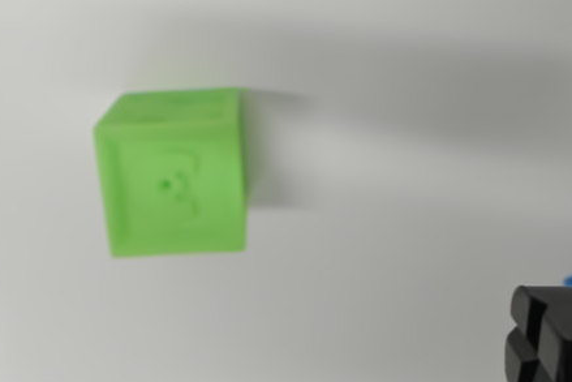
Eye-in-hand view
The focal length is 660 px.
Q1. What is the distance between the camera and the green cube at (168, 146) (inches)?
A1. The green cube at (168, 146) sits about 9.7 in away.

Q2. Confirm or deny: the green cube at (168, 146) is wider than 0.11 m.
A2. no

